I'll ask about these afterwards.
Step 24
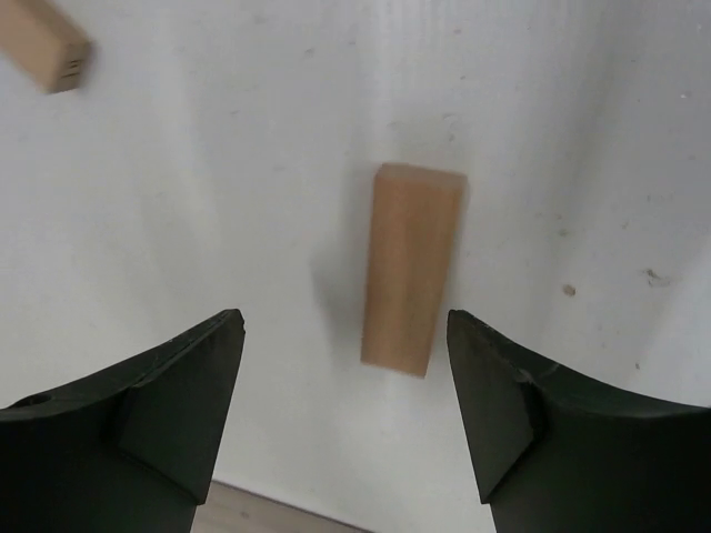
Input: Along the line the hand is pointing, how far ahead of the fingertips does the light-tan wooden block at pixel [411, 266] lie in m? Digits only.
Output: 0.026
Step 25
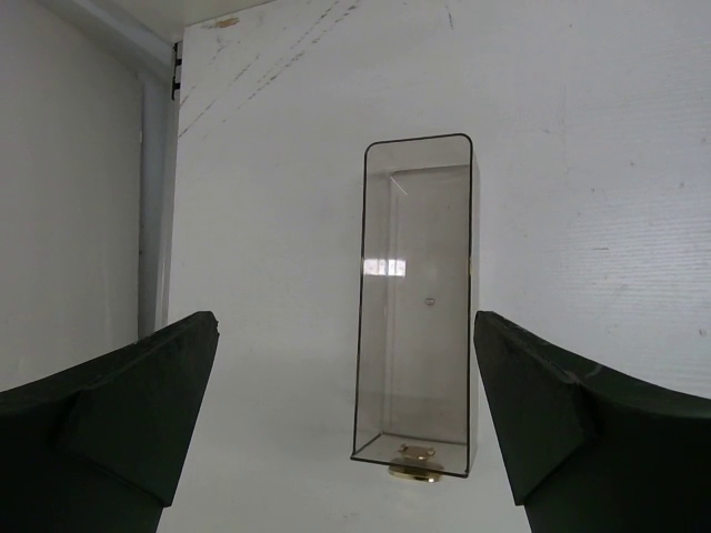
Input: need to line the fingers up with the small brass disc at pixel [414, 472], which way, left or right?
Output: right
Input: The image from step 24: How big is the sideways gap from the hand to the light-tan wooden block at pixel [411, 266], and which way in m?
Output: right: 0.026
